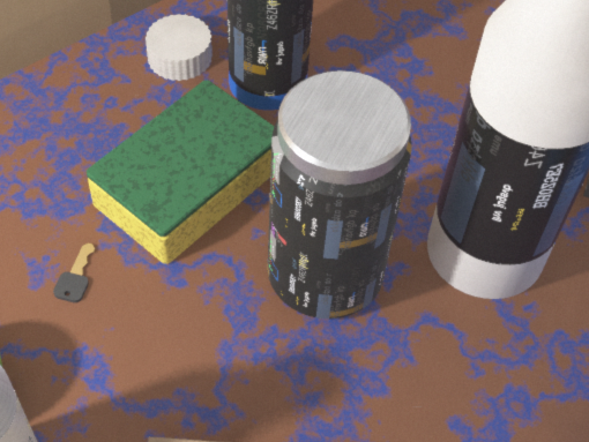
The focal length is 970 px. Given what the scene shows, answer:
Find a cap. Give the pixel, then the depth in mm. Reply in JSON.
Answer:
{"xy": [179, 46], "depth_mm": 718}

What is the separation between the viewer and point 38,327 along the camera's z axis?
60.1cm

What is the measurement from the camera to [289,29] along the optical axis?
2.137 feet

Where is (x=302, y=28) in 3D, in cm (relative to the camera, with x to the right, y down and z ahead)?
(0.5, -13.0, 66.0)

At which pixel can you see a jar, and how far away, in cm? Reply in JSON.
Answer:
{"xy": [335, 192], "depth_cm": 50.3}

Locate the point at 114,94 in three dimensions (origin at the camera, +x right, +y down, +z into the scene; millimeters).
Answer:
(-133, -95, 716)

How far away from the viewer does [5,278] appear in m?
0.620

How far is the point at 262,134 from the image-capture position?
650 mm

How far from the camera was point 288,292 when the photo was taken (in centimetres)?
59.9

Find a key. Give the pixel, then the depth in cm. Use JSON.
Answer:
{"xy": [74, 278], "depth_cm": 61.9}

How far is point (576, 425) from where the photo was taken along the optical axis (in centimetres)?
58.0

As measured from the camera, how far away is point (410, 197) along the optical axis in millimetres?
672

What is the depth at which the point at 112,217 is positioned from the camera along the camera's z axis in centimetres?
64.3
